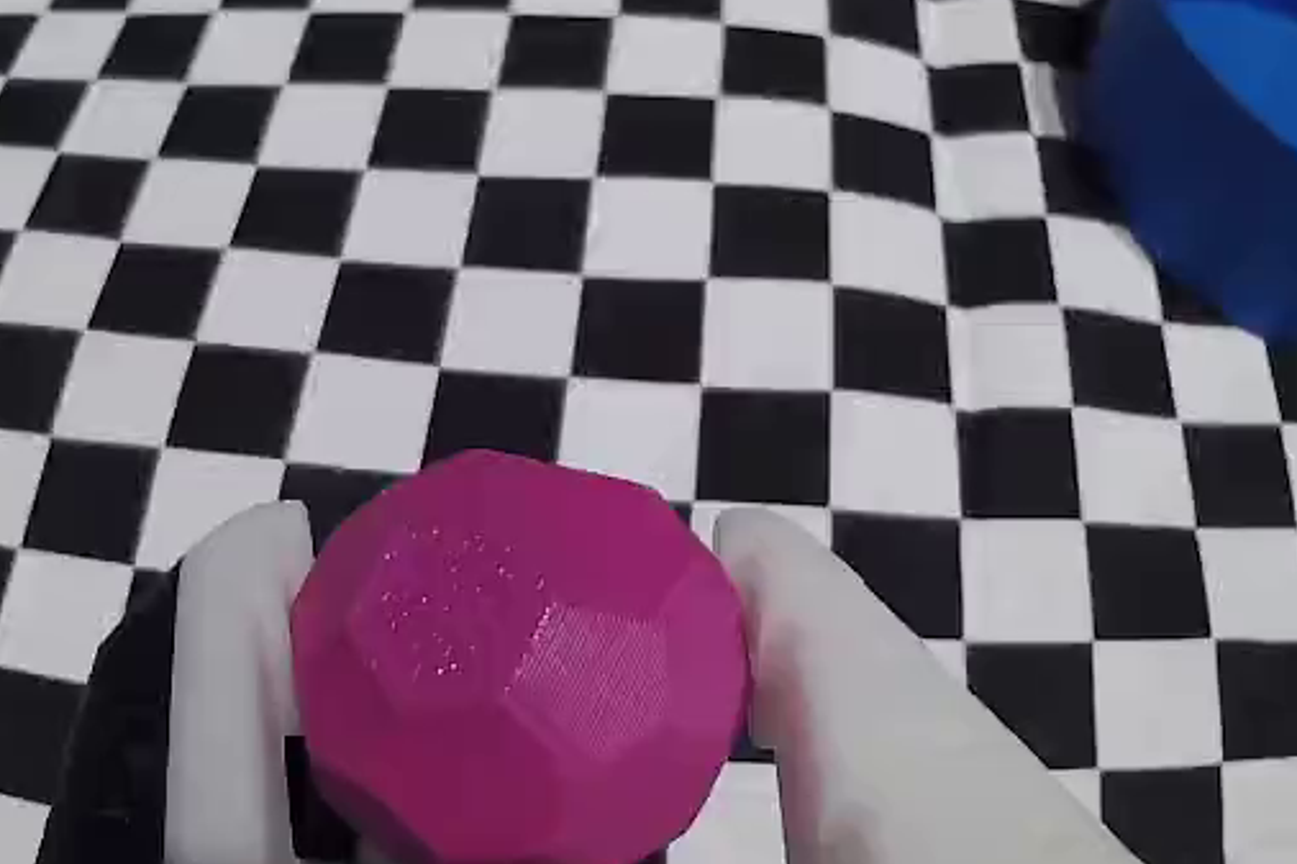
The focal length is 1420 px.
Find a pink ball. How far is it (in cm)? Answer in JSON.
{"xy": [521, 644], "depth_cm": 9.8}
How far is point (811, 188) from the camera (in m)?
0.238
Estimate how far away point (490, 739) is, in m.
0.096
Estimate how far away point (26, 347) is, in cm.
22.1
